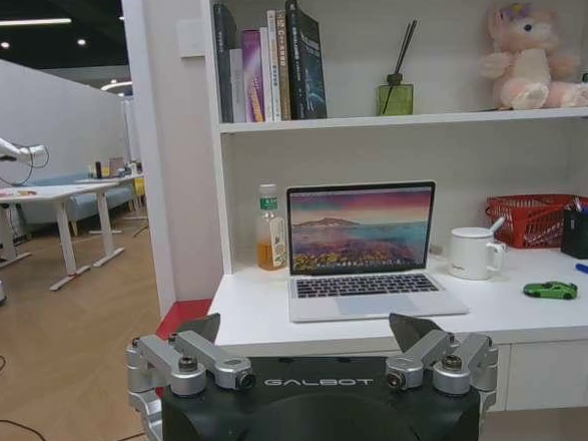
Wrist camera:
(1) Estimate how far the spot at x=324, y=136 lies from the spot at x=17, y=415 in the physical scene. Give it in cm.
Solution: ~170.1 centimetres
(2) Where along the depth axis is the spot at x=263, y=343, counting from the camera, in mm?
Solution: ~607 millimetres
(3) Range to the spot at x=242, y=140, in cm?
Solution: ~110.2 centimetres
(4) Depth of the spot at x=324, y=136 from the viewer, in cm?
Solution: ~111.0 centimetres
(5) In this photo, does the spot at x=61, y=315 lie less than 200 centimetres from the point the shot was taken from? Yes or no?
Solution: no
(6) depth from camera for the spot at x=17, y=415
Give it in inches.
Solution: ~62.9 inches
